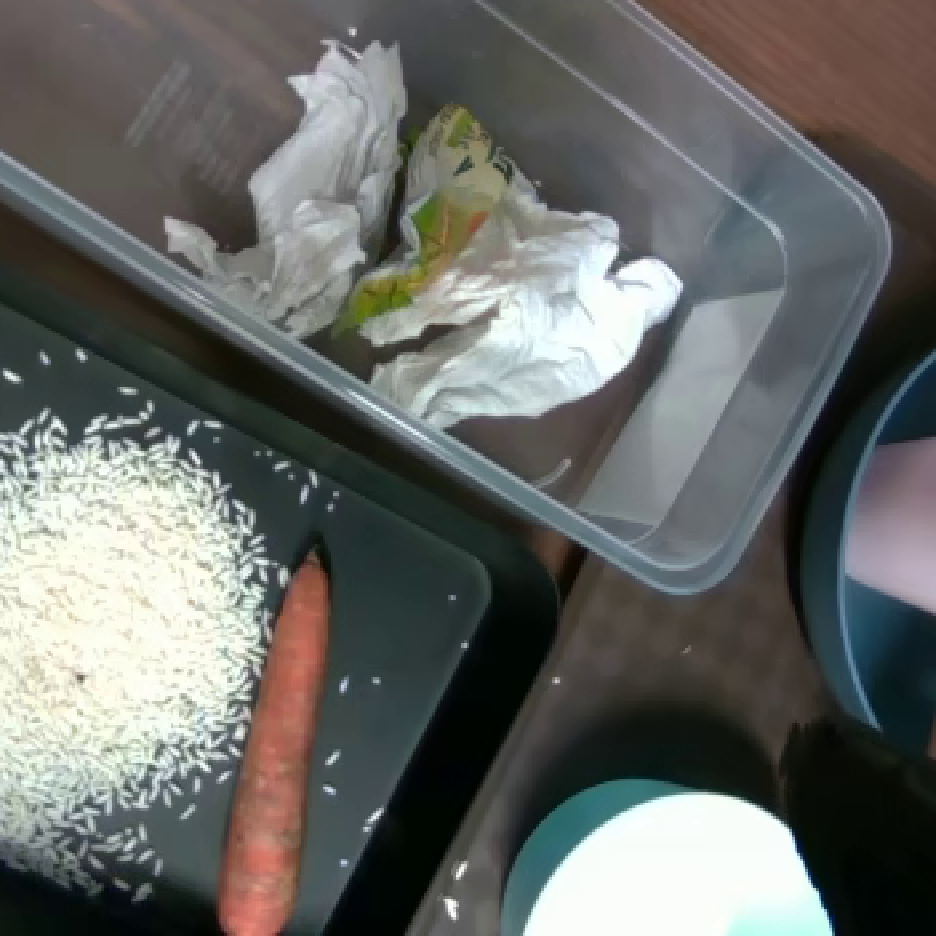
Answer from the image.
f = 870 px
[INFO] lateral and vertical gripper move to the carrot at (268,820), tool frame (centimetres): left 3, then down 16
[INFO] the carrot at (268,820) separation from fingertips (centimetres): 21
